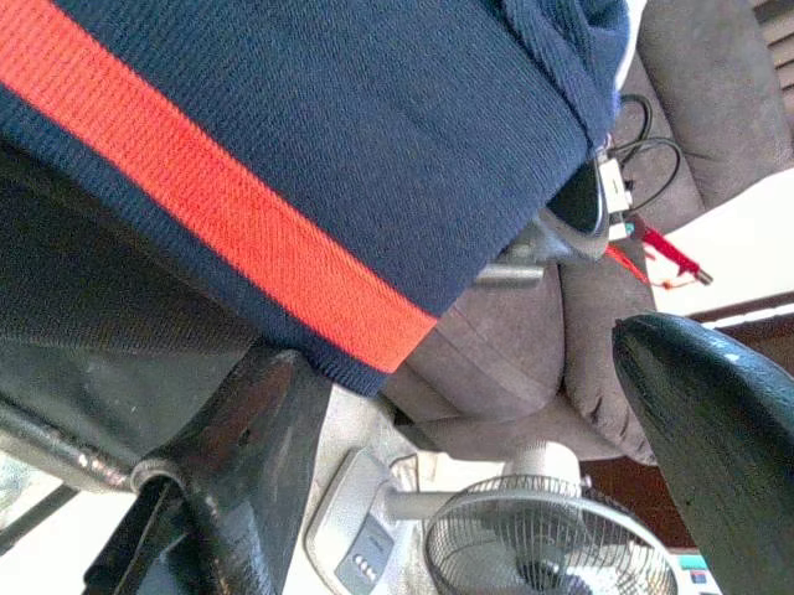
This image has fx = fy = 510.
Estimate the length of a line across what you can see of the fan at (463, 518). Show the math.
Physical size ≈ 47.8 cm
Endpoints: (314, 518), (634, 518)
Size in pixels = 634 - 314 = 320 px
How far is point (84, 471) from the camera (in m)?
0.30
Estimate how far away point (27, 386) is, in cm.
27.2
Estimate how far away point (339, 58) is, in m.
0.08
